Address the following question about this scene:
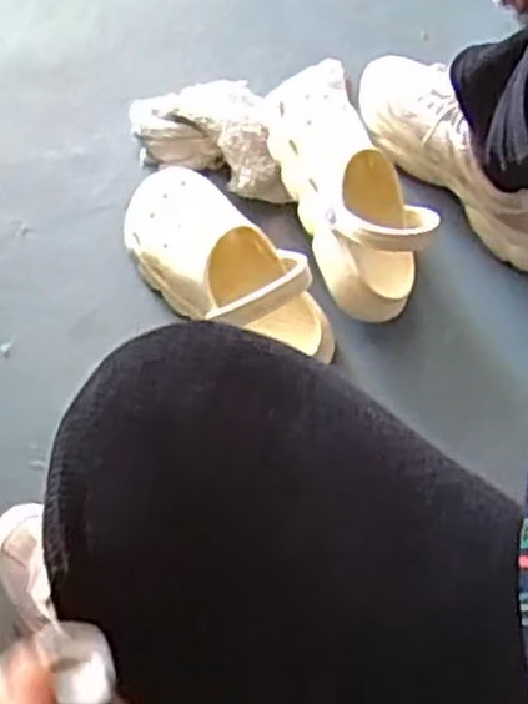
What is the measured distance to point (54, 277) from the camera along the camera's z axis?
916mm

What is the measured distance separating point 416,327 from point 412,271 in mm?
54

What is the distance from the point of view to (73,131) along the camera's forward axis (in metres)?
0.962

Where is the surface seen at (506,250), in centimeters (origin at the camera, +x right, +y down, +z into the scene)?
(23.3, -9.9, 91.7)

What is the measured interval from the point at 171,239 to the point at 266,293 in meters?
0.137

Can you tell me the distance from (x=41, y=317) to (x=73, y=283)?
4.3cm

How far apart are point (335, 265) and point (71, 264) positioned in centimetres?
25.7

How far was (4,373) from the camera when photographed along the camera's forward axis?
907mm

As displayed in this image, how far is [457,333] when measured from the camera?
0.887 m

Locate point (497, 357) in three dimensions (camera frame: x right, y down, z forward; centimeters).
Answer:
(21.3, 0.3, 88.3)

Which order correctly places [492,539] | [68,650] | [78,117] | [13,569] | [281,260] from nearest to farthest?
[68,650] < [492,539] < [13,569] < [281,260] < [78,117]

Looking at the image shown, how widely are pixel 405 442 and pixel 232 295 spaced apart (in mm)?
437

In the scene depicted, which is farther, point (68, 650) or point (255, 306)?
point (255, 306)

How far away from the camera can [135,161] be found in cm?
95.5

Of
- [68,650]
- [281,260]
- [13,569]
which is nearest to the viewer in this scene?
[68,650]

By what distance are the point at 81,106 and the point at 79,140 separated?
0.150 feet

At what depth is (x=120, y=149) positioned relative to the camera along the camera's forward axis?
0.952 metres

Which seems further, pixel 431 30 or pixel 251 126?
pixel 431 30

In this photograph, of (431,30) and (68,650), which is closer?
(68,650)

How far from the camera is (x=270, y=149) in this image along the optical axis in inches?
35.67

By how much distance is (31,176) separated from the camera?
942 millimetres

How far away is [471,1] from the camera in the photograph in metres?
1.036

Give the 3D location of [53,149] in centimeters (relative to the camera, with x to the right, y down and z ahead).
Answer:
(-21.4, -20.6, 95.2)
